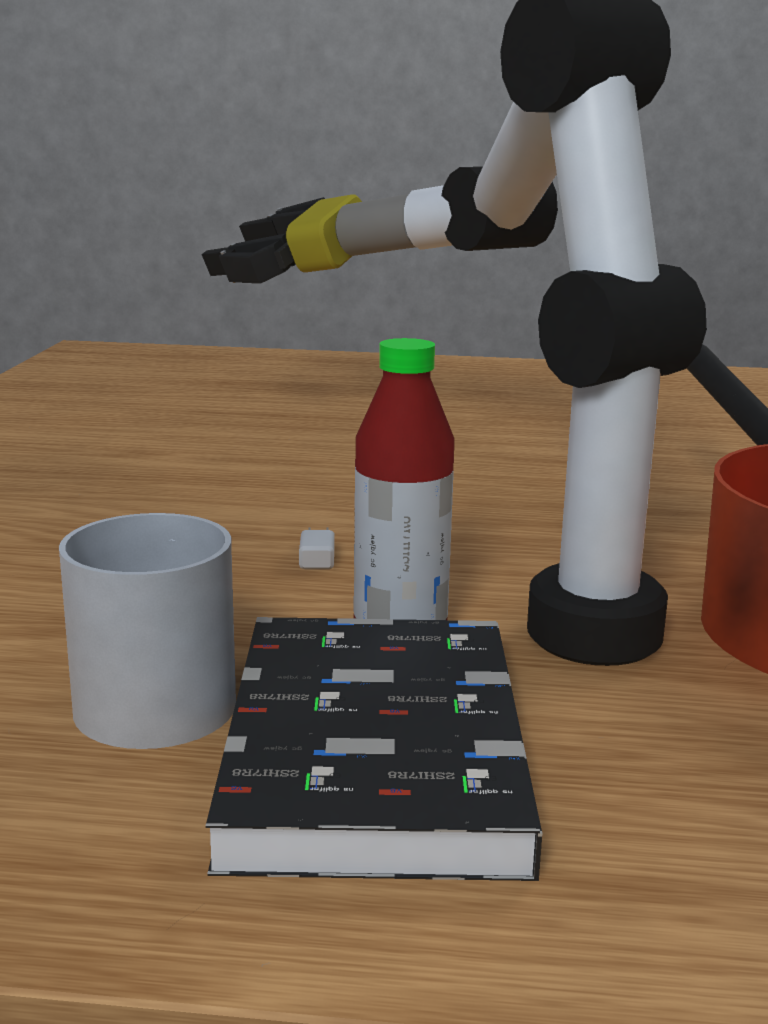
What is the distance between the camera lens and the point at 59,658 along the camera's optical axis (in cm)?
65.1

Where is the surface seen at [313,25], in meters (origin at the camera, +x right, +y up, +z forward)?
(-0.214, 1.476, 3.519)

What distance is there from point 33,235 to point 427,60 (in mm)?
1348

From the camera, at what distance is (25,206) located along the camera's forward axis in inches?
143.09

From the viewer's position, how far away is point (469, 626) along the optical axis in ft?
2.112

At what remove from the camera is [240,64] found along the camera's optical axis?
3.541 meters

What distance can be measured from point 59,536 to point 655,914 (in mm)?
522

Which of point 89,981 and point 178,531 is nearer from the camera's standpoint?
point 89,981

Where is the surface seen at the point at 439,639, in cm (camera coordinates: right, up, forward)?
(3.0, -6.9, 62.8)

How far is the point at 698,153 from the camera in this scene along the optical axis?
146.99 inches

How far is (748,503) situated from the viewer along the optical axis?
0.636 metres

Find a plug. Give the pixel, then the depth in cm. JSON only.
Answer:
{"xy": [317, 549], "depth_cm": 77.2}

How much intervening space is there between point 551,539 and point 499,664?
0.253m

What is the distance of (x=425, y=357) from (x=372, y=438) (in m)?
0.052

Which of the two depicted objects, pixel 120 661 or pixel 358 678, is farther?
pixel 358 678

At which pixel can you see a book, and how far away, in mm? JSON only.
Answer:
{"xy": [375, 756], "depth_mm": 516}

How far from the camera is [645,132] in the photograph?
3.699 m

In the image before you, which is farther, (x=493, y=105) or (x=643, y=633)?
(x=493, y=105)

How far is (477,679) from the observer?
586 mm
